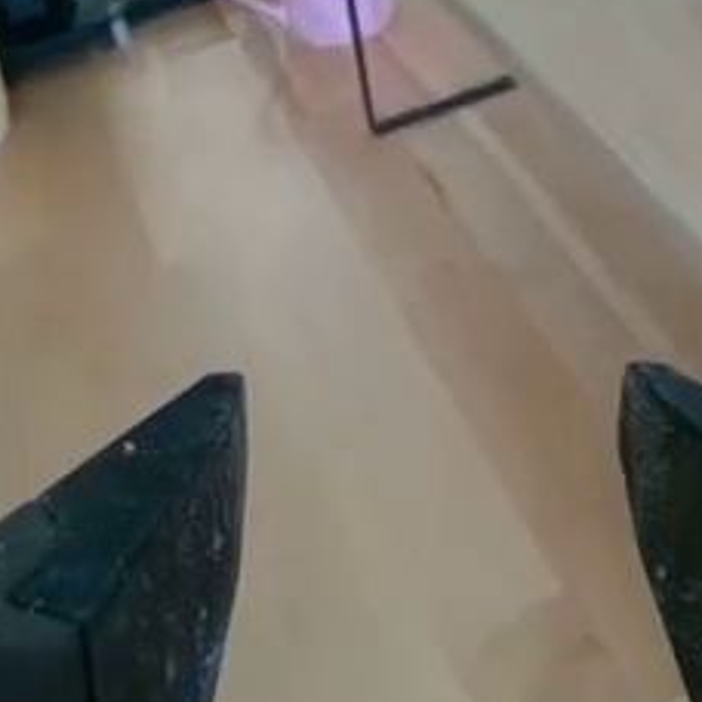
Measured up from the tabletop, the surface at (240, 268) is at 0 inches.
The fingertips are 10 inches off the tabletop.
